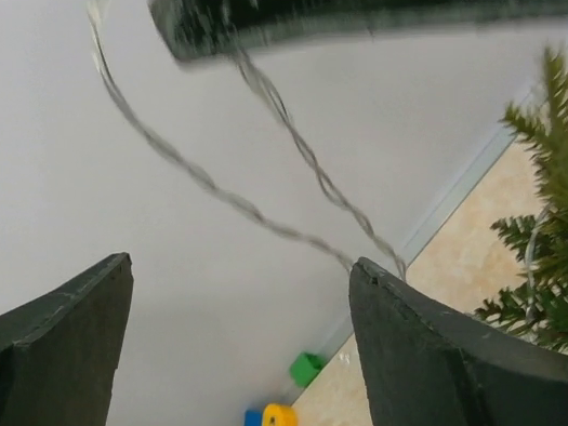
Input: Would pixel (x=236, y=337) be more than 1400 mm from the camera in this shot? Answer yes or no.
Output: No
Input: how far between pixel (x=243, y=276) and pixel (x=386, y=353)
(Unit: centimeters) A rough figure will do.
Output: About 46 cm, straight-line.
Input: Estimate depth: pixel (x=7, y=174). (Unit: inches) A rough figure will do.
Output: The camera is 15 in from pixel (x=7, y=174).
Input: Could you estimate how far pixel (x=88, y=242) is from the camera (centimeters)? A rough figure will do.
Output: Roughly 44 cm from the viewpoint.
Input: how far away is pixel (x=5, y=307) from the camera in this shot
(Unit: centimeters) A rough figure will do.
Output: It's roughly 44 cm from the lens.
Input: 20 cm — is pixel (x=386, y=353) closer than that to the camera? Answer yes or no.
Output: Yes
